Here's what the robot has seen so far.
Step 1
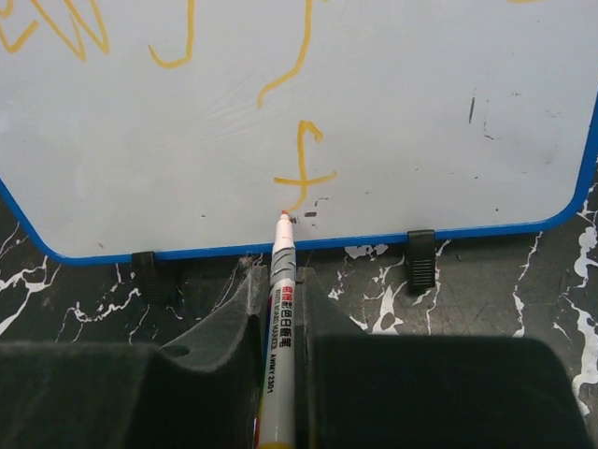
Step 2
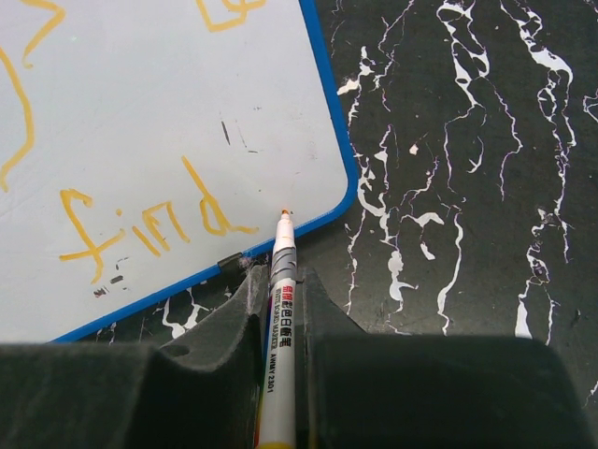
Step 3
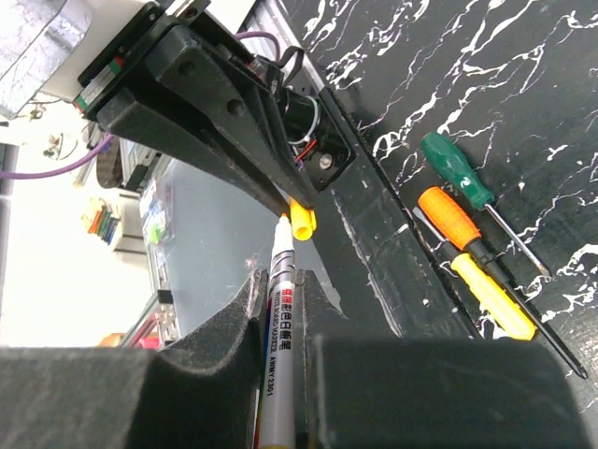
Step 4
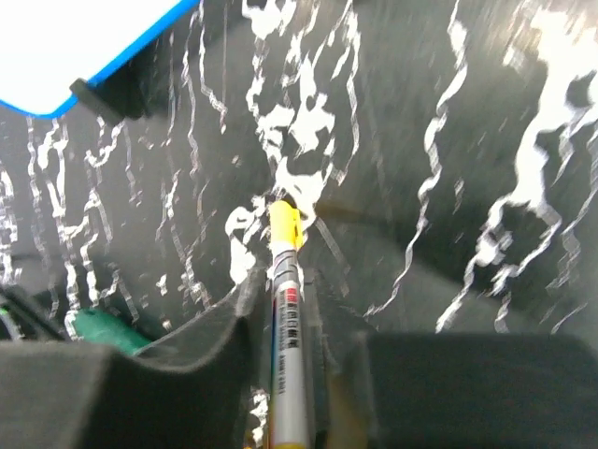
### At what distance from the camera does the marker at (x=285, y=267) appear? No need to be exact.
6 in from the camera.

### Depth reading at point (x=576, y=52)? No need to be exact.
Approximately 5 in.

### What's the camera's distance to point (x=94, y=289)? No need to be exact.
Point (x=94, y=289) sits about 14 in away.

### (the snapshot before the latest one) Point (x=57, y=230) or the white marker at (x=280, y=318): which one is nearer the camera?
Should be the white marker at (x=280, y=318).

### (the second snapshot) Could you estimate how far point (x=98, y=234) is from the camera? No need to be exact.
7 in.

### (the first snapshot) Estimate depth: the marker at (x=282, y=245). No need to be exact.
Close to 7 in.

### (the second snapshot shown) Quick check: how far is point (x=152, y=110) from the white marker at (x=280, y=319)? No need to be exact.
Straight line: 4 in.

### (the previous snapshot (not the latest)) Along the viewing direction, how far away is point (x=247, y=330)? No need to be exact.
It's roughly 3 in from the lens.

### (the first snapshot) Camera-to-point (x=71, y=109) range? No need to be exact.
Roughly 7 in.

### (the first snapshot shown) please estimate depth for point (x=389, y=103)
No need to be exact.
7 in.

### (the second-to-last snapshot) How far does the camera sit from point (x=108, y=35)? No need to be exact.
The camera is 7 in from point (x=108, y=35).

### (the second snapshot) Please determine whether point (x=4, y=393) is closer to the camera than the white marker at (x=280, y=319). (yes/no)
Yes

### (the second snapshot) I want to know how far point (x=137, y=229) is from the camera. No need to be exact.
Approximately 7 in.

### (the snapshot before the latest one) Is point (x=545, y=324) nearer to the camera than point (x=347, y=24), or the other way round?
Going with point (x=545, y=324).

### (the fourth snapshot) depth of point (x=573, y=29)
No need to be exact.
Roughly 5 in from the viewpoint.

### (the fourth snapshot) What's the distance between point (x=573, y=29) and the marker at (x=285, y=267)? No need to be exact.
Straight line: 5 in.

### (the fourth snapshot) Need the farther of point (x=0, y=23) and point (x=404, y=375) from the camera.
Point (x=0, y=23) is deeper.

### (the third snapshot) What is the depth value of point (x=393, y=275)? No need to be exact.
The depth is 16 in.

